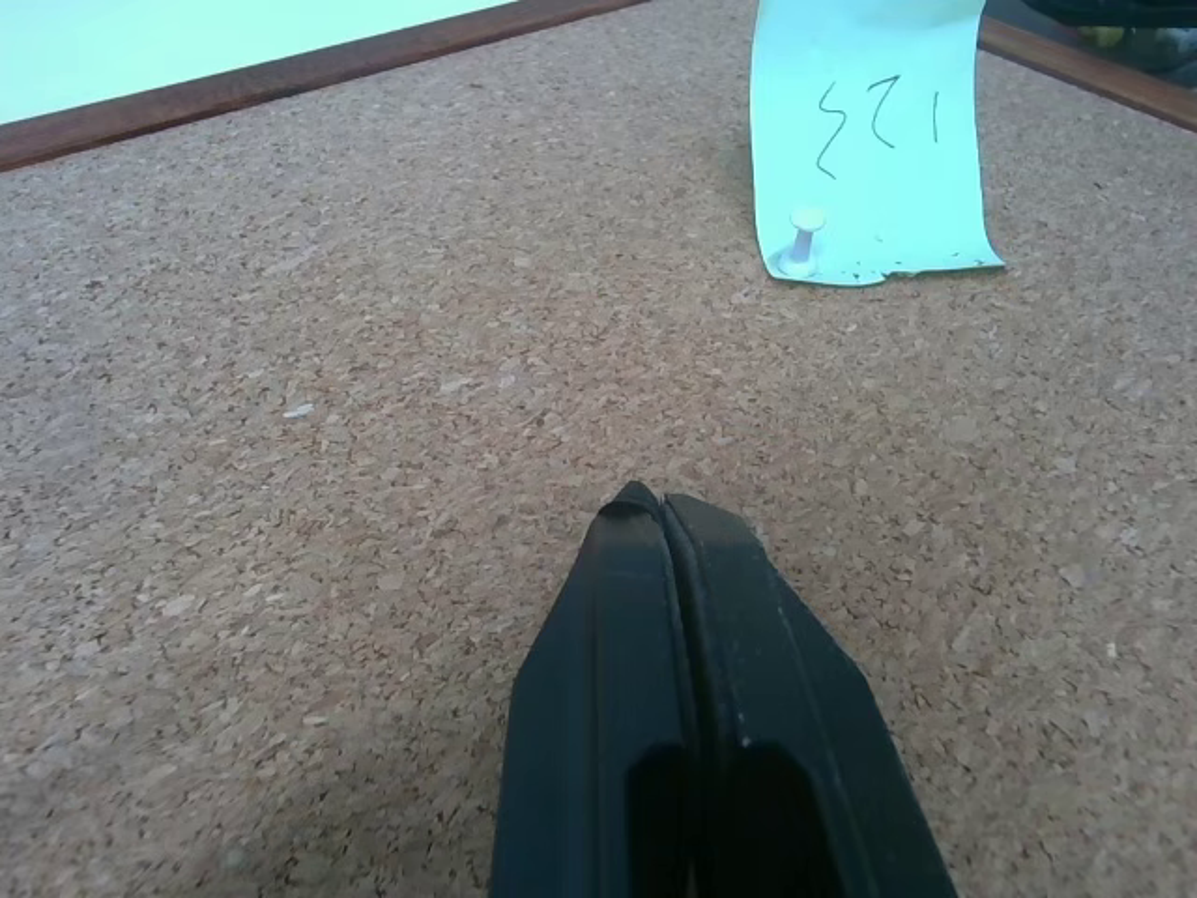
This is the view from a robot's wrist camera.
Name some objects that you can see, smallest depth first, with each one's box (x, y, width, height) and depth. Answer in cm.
1. white push pin: [778, 208, 47, 69], 14.5 cm
2. light green paper note: [752, 0, 250, 286], 15.3 cm

